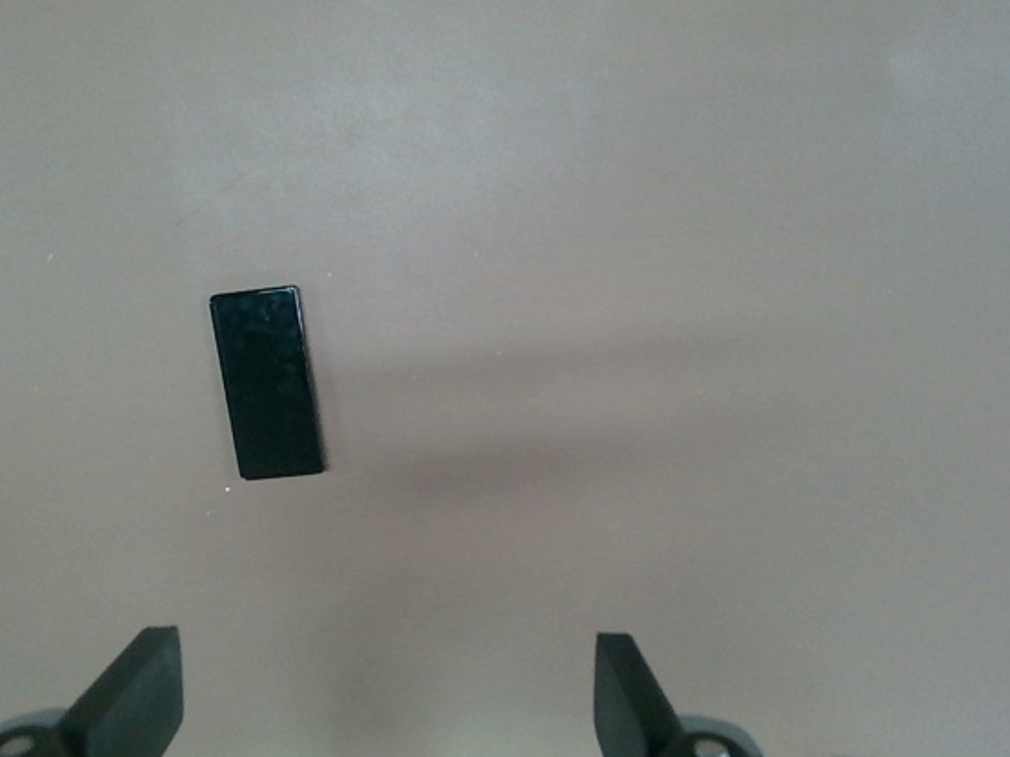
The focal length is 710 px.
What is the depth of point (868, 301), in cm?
56.0
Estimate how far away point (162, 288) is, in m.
0.566
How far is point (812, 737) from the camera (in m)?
0.652
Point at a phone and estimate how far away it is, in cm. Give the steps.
Location: (261, 339)
Edge pixels: (253, 292), (282, 476)
Apparent size = √((282 - 253)² + (476 - 292)²) = 186 px
Real size ≈ 15.4 cm
Depth = focal length · real size / apparent size = 710 · 15.4 / 186 = 58.8 cm
